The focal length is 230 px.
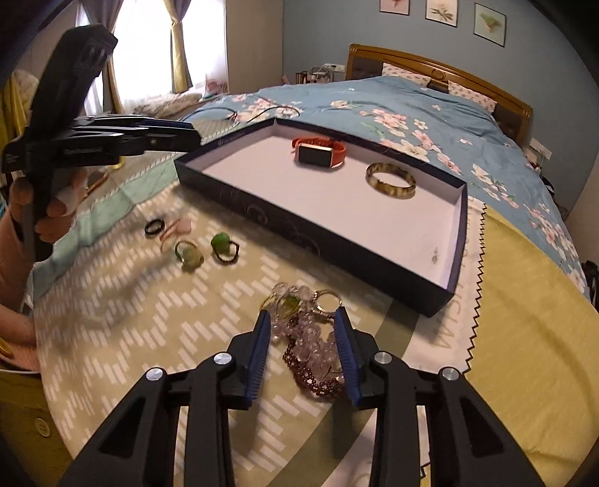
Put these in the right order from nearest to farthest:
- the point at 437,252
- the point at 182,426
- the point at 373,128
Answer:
the point at 182,426
the point at 437,252
the point at 373,128

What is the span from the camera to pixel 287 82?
2.250m

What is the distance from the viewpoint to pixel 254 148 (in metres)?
0.301

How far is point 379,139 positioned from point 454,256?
42.8cm

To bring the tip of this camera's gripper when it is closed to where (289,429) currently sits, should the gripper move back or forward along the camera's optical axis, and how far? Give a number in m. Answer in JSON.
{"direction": "back", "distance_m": 0.031}

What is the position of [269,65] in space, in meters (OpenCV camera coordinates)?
(-0.374, -2.297, 1.990)

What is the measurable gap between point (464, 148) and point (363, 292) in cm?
93.8

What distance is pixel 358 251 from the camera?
0.144 metres

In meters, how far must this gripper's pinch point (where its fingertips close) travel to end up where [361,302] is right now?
0.046

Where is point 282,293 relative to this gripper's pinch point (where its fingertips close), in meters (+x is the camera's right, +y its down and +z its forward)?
(-0.013, -0.014, 0.023)

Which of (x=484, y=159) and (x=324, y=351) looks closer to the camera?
(x=324, y=351)

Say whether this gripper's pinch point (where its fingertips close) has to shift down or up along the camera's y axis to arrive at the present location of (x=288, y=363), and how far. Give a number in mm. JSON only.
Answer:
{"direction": "down", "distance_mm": 24}

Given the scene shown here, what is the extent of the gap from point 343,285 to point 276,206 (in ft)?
0.244

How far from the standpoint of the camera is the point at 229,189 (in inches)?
7.36

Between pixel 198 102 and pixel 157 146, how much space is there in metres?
2.336

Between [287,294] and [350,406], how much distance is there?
8.1 cm

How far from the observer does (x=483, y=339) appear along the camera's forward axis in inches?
4.98

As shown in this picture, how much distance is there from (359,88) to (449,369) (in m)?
1.657

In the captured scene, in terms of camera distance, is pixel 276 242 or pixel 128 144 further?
pixel 276 242

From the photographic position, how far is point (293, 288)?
15.5 centimetres

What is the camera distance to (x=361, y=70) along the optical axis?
1.605 meters

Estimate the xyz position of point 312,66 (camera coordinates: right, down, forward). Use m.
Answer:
(0.137, -2.204, 1.947)

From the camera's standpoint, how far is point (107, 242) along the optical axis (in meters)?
0.180

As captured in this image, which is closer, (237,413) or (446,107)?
(237,413)

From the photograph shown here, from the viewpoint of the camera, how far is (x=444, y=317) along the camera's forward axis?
141 millimetres

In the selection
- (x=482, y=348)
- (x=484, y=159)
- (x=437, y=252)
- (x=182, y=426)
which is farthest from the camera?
(x=484, y=159)

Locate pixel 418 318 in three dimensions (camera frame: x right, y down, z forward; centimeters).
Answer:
(8.2, 4.1, 14.2)
